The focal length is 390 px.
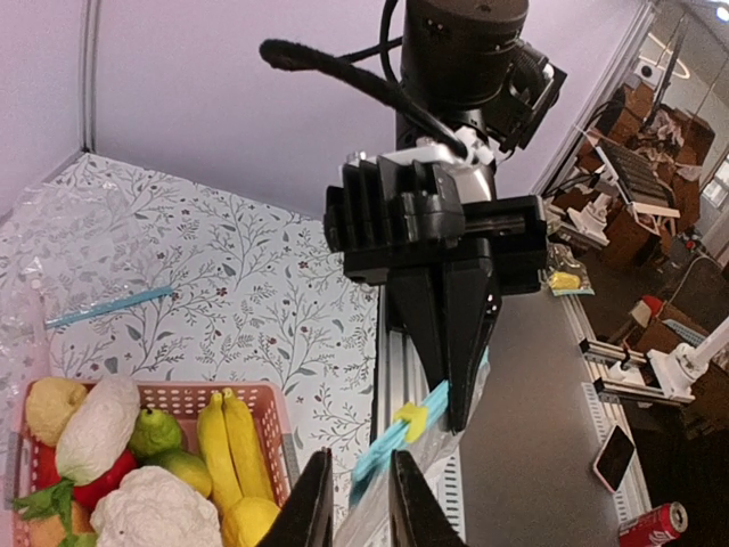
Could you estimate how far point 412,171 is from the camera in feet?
0.330

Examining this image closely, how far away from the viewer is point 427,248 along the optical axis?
0.169 meters

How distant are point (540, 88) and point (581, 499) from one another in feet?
2.043

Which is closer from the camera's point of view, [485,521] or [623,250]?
[485,521]

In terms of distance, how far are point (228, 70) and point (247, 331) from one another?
0.494 meters

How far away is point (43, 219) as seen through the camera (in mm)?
534

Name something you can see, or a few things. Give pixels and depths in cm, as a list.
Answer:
- pink basket (182, 397): 38.2 cm
- food (97, 427): 25.2 cm

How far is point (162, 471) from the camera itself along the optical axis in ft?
0.911

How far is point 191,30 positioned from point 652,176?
1060mm

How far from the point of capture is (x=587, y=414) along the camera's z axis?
2.106ft

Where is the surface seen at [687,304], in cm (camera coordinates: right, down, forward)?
(134.6, 15.0, 120.5)

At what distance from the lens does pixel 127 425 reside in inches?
11.17

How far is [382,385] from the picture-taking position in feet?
1.821

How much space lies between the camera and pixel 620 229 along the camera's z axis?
3.047 metres

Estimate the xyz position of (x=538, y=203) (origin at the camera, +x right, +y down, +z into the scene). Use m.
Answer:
(0.078, -0.028, 0.157)

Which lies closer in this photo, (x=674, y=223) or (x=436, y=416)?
(x=436, y=416)

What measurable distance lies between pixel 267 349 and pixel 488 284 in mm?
434
